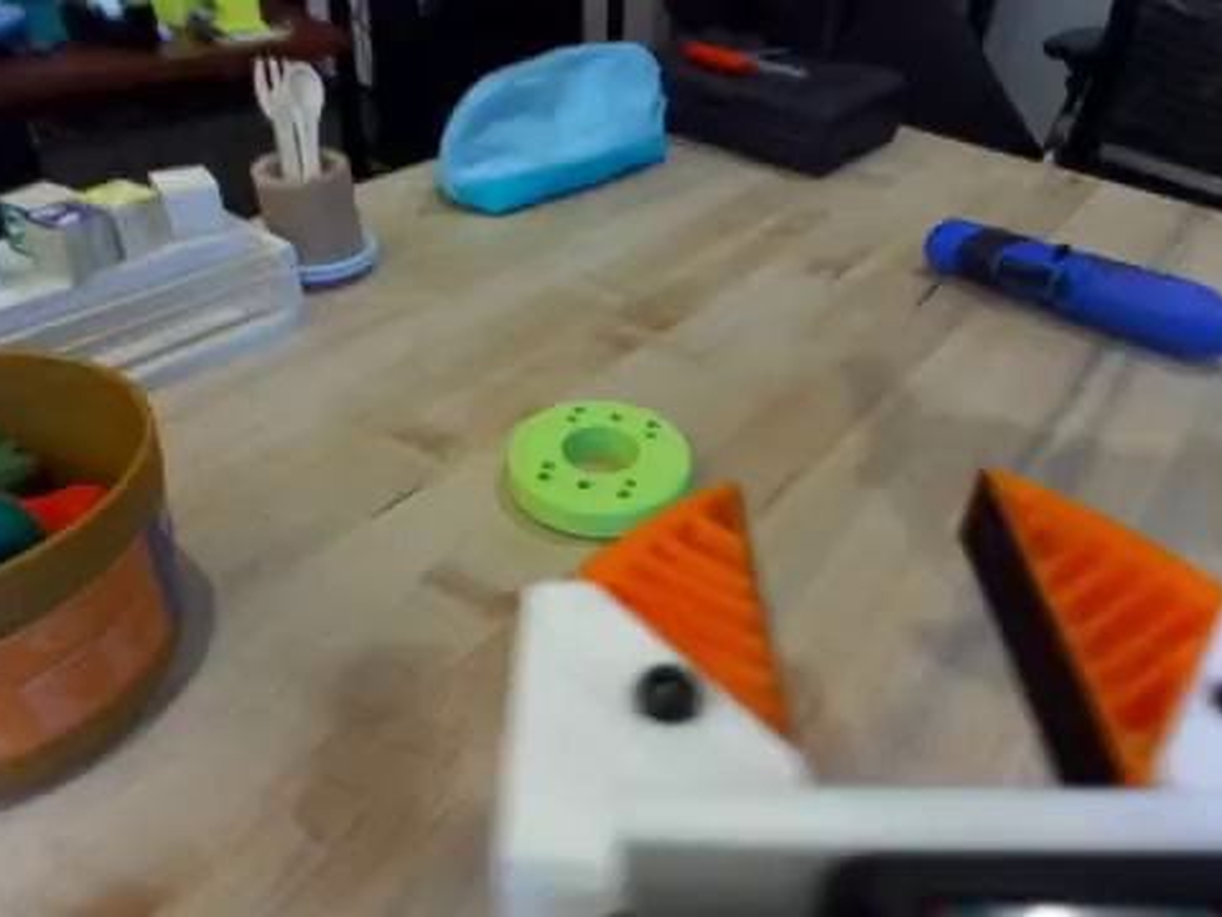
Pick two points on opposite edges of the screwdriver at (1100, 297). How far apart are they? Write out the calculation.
Real size ≈ 4.3 cm
Opposite edges: (1091, 326), (1112, 261)
Apparent size = sqrt((1112 - 1091)^2 + (326 - 261)^2) = 68 px
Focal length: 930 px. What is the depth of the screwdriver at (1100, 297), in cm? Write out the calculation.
Distance = focal length * real size / apparent size = 930 * 4.3 / 68 = 58.8 cm
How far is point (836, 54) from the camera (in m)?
1.627
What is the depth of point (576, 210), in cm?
71.8
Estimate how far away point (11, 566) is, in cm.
25.2
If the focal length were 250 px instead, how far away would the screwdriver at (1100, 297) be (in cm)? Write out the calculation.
Distance = focal length * real size / apparent size = 250 * 4.3 / 68 = 15.8 cm
